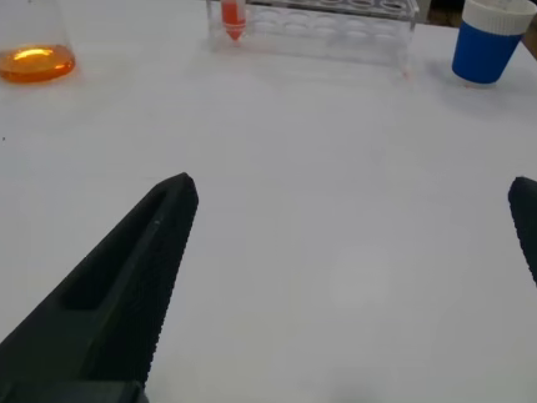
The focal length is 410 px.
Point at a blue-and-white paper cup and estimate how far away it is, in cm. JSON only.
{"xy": [493, 28], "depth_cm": 43.1}
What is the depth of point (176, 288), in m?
0.25
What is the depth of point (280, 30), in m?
0.49
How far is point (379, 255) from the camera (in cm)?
28.7
